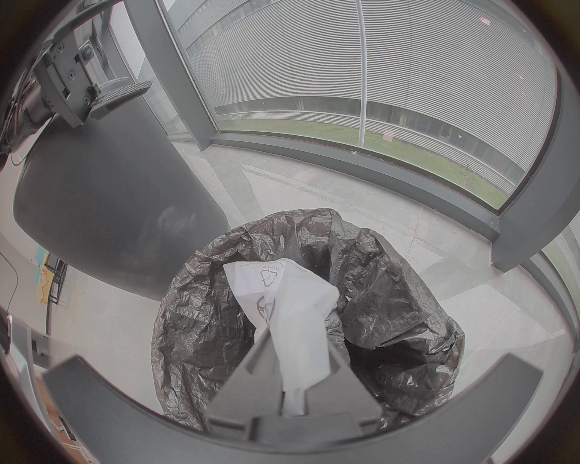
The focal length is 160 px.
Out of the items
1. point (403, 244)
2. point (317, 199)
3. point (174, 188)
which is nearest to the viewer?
point (174, 188)

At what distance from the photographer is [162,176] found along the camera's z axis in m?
0.199

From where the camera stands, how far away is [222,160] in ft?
2.362

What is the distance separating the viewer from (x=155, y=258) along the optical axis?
0.681ft

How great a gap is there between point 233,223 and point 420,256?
51.9 centimetres

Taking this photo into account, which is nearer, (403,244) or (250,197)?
(403,244)

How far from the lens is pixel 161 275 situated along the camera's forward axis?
23.0cm

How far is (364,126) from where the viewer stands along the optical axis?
39.2 cm

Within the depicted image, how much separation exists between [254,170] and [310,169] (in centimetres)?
22.9

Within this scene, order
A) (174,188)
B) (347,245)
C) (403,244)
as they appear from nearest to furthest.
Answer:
(347,245), (174,188), (403,244)

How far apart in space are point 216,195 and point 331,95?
0.533 m

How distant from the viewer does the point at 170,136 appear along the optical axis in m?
1.474

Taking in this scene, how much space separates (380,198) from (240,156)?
63.2 cm

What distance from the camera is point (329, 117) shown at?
0.438 m

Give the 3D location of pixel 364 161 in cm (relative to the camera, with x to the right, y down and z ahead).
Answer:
(23.3, -22.0, 43.5)

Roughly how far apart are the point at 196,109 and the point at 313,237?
1.099 m

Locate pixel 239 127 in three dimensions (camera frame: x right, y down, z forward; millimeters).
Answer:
(-274, -577, 739)

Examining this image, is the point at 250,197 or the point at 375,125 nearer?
the point at 375,125

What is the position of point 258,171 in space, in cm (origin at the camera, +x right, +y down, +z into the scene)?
(-12.1, -24.1, 59.1)

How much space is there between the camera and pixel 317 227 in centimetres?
11.1

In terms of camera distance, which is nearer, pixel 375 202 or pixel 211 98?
pixel 375 202

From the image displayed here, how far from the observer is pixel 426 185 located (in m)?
0.345

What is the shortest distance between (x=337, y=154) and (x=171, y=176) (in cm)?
47.3
